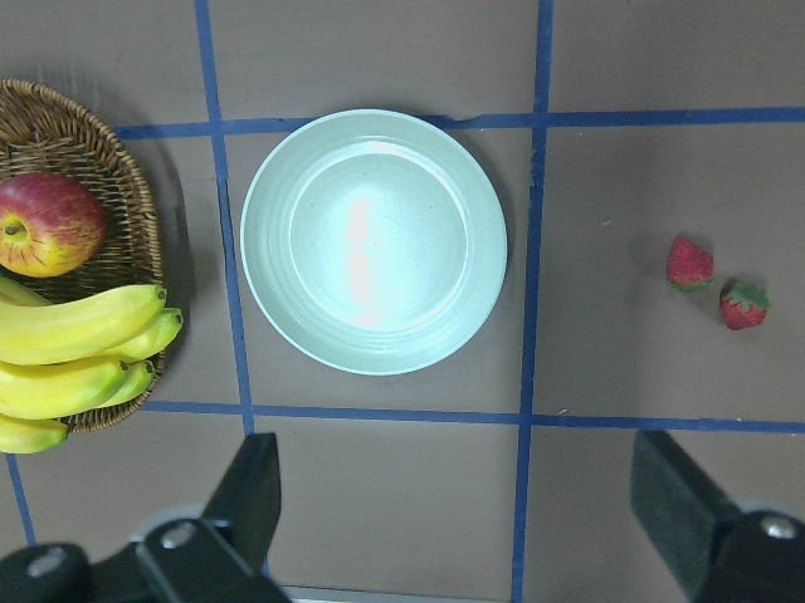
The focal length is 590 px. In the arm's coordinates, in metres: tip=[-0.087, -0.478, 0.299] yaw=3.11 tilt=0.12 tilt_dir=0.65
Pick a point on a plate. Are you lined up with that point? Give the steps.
Plate: at (372, 226)
Spot straight below the gripper: (472, 243)
Error right in the picture ≈ -0.075 m
Error up in the picture ≈ 0.012 m
Picture right, in the arm's axes = (cos(yaw), sin(yaw)) = (cos(3.11), sin(3.11)) = (-1.000, 0.032)
Picture up, in the arm's axes = (-sin(yaw), cos(yaw)) = (-0.032, -1.000)
Move = error right × picture right + error up × picture up = -0.075 × (-1.000, 0.032) + 0.012 × (-0.032, -1.000) = (0.075, -0.014) m
Target = tip + move = (-0.087, -0.478) + (0.075, -0.014) = (-0.012, -0.492) m
Length of the move = √(0.075² + (-0.014)²) = 0.076 m
Lined up (within 0.02 m)? 0.076 ≥ 0.02, so no
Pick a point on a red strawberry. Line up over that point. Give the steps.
Red strawberry: at (688, 269)
Spot straight below the gripper: (472, 243)
Error right in the picture ≈ 0.150 m
Error up in the picture ≈ -0.016 m
Picture right, in the arm's axes = (cos(yaw), sin(yaw)) = (cos(3.11), sin(3.11)) = (-1.000, 0.032)
Picture up, in the arm's axes = (-sin(yaw), cos(yaw)) = (-0.032, -1.000)
Move = error right × picture right + error up × picture up = 0.150 × (-1.000, 0.032) + (-0.016) × (-0.032, -1.000) = (-0.149, 0.021) m
Target = tip + move = (-0.087, -0.478) + (-0.149, 0.021) = (-0.236, -0.457) m
Length of the move = √((-0.149)² + 0.021²) = 0.150 m
Lined up already (within 0.02 m)? 0.150 ≥ 0.02, so no
